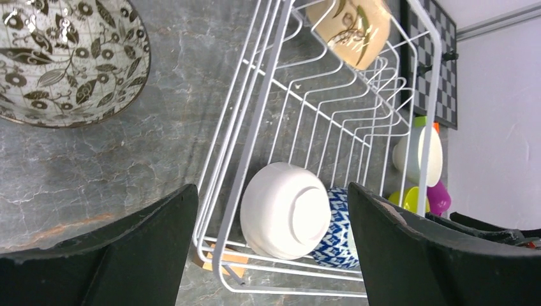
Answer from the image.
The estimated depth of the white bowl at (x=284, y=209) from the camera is 27 centimetres.
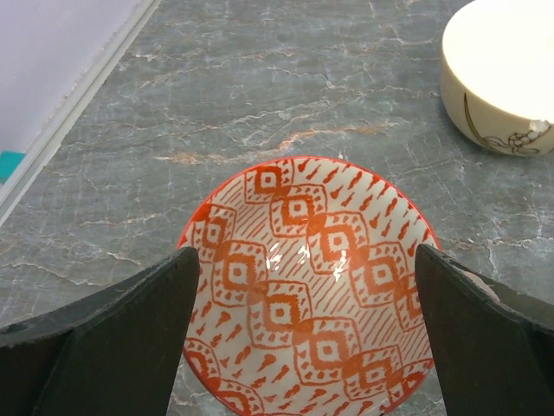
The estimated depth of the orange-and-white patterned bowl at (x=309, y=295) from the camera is 20 centimetres.
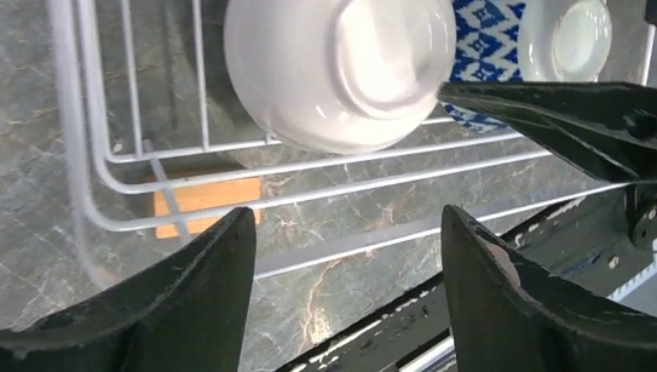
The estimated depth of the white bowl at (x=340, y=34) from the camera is 20 centimetres.
